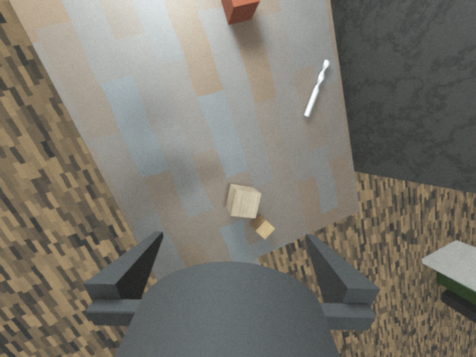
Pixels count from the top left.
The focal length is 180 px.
- Compute the displacement from the fingertips to the drill bit in the end-effector frame. In inches, please.
- Right 6.2 in, up 3.9 in, forward 12.1 in
- Side of the block @ (262,226) with respect to the end effector: left or right?
- Right
- Measure how far the surface at (218,139) is from the gripper's fingertips. In inches, please.
- 9.7 in
- Exercise: find the lateral displacement from the fingertips to the block @ (242,201). In inches, please.
- Right 0.4 in
- tool tip to the surface at (270,10), in tool frame
In inches, please.
- Right 2.3 in, up 8.9 in, forward 12.6 in
- Would you need to slide right to line up with the surface at (160,217)?
- No
- Is the block @ (242,201) still farther away than 10 in along the line the tool tip is pointing?
- No
